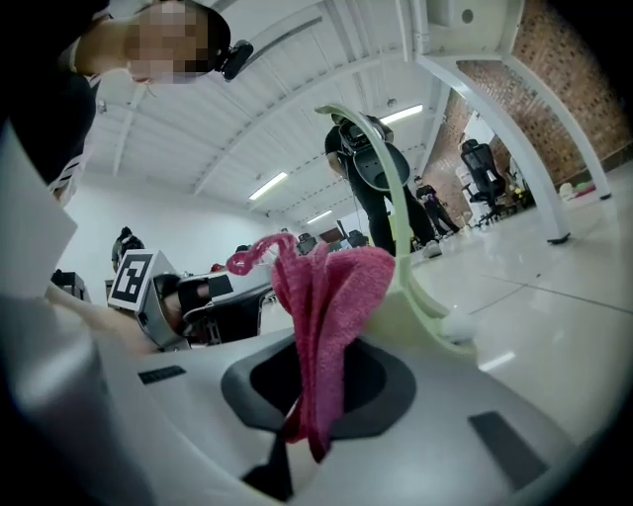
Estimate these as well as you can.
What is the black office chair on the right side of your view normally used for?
Sitting on
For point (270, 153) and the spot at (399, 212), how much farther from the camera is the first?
2.72 meters
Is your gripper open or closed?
Closed on pink cloth
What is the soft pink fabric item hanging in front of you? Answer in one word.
Towel
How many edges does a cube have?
A cube has twelve edges.
